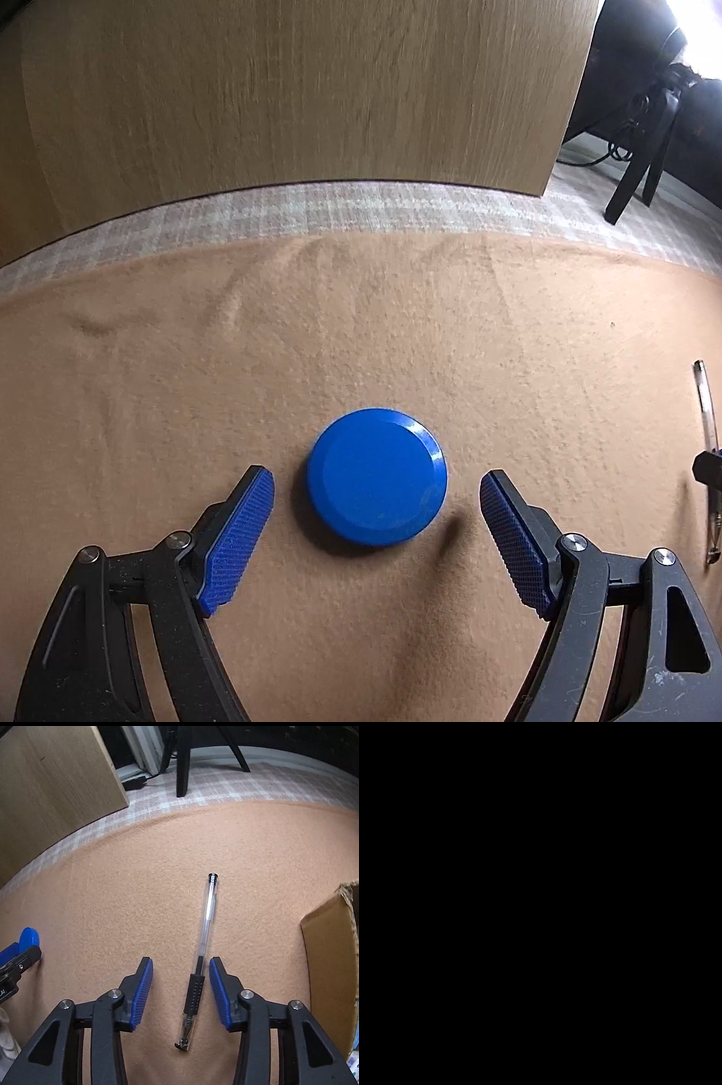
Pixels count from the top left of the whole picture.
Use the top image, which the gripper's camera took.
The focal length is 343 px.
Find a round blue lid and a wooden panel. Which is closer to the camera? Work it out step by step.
Round blue lid: at (377, 476), depth ≈ 11.4 cm
Wooden panel: at (265, 95), depth ≈ 13.7 cm
Compare the depths: 11.4 < 13.7
Closer to the camera: round blue lid
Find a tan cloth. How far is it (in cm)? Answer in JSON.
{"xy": [431, 334], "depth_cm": 15.5}
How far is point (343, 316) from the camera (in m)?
0.153
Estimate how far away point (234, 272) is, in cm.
15.7
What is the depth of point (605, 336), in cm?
17.1
